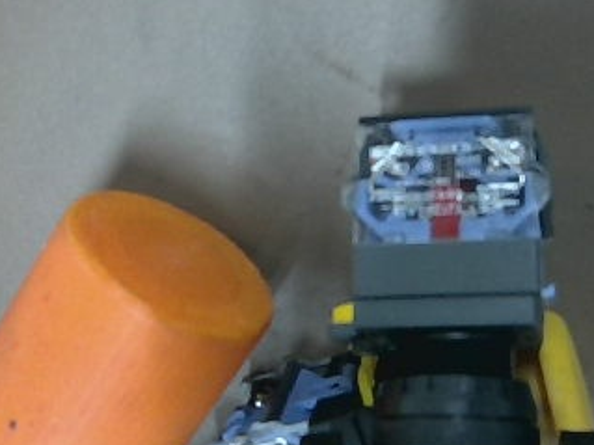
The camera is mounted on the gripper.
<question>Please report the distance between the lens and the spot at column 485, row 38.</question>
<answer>It's roughly 17.5 centimeters from the lens.</answer>
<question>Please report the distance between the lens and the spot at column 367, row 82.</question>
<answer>It's roughly 18.2 centimeters from the lens.</answer>
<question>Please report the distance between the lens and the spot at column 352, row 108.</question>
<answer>It's roughly 18.4 centimeters from the lens.</answer>
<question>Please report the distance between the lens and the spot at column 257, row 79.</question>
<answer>It's roughly 18.6 centimeters from the lens.</answer>
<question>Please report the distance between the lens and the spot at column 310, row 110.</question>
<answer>It's roughly 18.6 centimeters from the lens.</answer>
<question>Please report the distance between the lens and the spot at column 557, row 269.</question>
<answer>It's roughly 18.9 centimeters from the lens.</answer>
